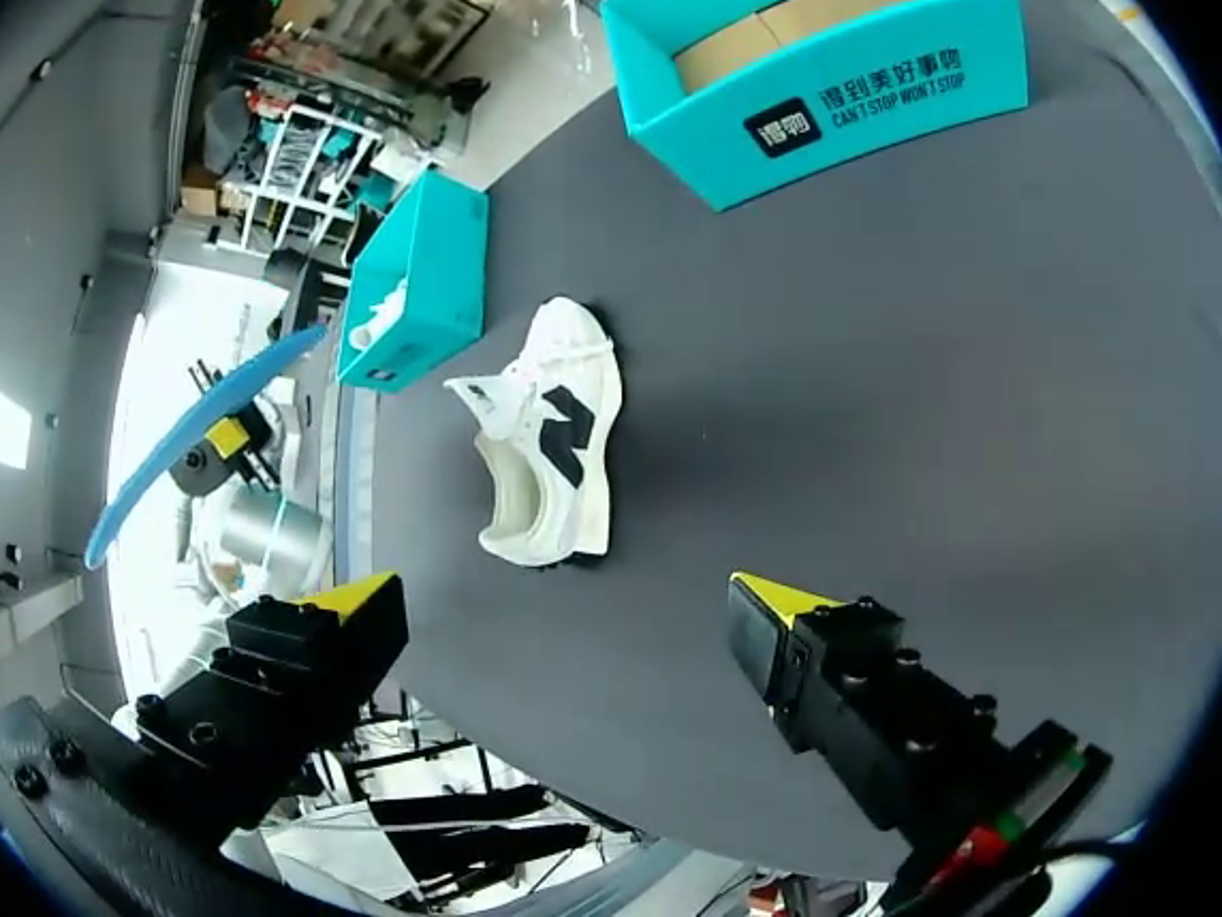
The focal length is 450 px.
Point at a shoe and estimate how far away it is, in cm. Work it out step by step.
Position in the image: (545, 413)
Edges: (525, 346), (570, 554)
Apparent size = √((570 − 525)² + (554 − 346)²) = 213 px
Real size ≈ 21.2 cm
Depth = focal length × real size / apparent size = 450 × 21.2 / 213 = 44.8 cm
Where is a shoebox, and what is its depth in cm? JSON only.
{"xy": [426, 244], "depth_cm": 64.4}
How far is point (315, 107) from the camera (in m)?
2.308
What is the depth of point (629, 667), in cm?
40.4
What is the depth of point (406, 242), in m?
0.866
